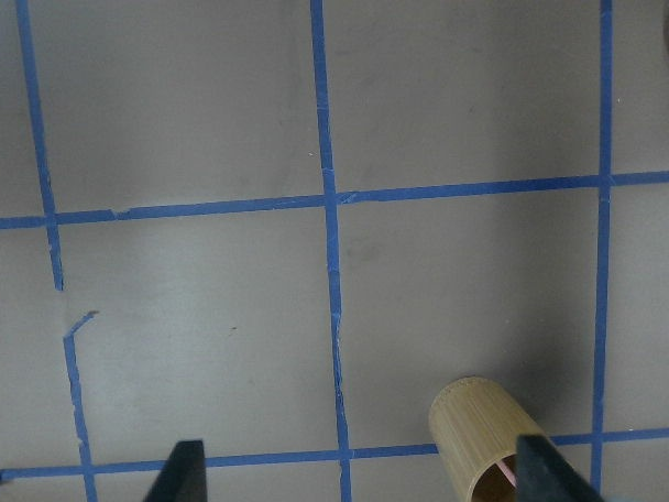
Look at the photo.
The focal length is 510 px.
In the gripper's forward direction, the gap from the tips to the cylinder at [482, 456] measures 187 mm.
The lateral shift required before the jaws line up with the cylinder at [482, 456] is 101 mm to the right.
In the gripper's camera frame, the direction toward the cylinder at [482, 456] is down.
